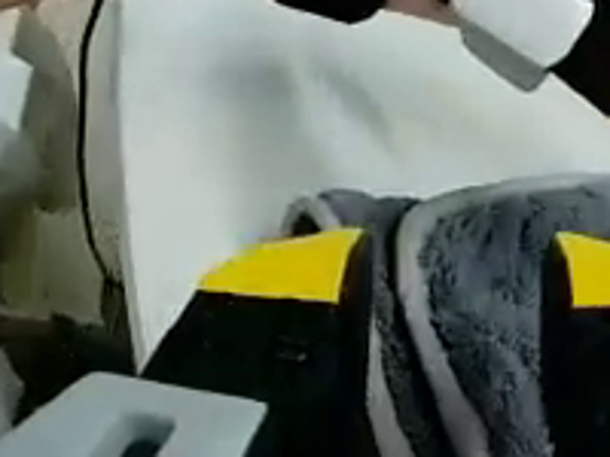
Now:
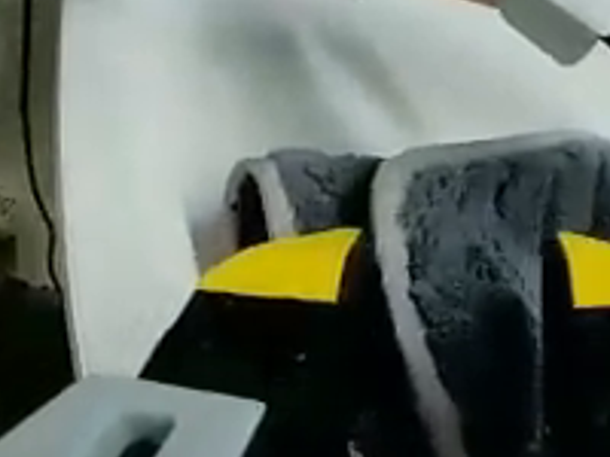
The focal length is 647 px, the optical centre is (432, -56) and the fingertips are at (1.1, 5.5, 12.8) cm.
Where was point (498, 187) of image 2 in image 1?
[523, 224]
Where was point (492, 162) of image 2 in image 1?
[517, 200]
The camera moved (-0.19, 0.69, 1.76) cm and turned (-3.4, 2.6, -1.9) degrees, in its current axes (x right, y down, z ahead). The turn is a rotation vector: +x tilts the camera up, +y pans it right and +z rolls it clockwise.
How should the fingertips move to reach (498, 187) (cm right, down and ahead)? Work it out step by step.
Same point in image 1: (523, 224)
Lens distortion: too large to triangulate
Estimated depth: about 16.0 cm
Right of the camera: about 1.7 cm
Down from the camera: about 6.4 cm
Offset = (right, down, depth) - fingertips = (1.7, 6.4, 16.0) - (1.1, 5.5, 12.8) = (0.6, 0.9, 3.2) cm
Between the fingers? no
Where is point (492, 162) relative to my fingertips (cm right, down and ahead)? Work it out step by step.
Same point in image 1: (517, 200)
Lens distortion: too large to triangulate
Estimated depth: about 16.5 cm
Right of the camera: about 1.6 cm
Down from the camera: about 5.8 cm
Offset = (right, down, depth) - fingertips = (1.6, 5.8, 16.5) - (1.1, 5.5, 12.8) = (0.5, 0.3, 3.7) cm
Between the fingers? no
